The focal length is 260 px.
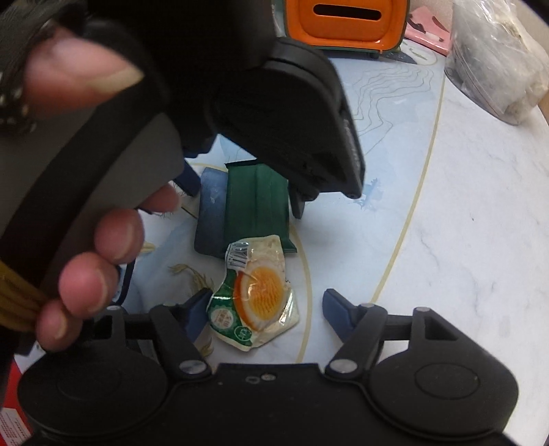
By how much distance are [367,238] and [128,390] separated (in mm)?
177

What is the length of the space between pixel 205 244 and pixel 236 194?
44 mm

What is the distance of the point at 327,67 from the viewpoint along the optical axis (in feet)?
0.214

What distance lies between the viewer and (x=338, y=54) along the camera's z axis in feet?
1.046

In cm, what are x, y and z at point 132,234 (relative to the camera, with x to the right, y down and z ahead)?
(-3.9, 0.0, 6.4)

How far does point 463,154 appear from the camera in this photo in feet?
0.720

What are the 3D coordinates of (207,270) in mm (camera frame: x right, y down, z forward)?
(-45, 27, 177)

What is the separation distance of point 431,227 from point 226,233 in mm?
165

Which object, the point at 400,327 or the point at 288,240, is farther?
the point at 288,240

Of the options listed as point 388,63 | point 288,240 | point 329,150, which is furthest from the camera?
point 388,63

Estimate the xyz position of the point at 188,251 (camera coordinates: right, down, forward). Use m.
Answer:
(-0.062, 0.014, 0.185)

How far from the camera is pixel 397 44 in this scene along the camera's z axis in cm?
27.4

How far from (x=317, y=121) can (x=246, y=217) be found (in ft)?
0.365

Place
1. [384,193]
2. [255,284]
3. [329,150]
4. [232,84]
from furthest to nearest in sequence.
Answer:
1. [384,193]
2. [255,284]
3. [329,150]
4. [232,84]

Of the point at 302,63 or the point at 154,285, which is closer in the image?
the point at 302,63

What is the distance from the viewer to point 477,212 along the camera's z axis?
0.186m

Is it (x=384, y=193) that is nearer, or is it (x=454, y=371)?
(x=454, y=371)

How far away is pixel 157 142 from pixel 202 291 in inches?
3.76

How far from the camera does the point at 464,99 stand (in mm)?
273

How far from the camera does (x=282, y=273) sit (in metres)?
0.151

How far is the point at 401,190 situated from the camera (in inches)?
7.86

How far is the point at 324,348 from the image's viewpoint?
5.90 inches

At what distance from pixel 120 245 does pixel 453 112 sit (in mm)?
389
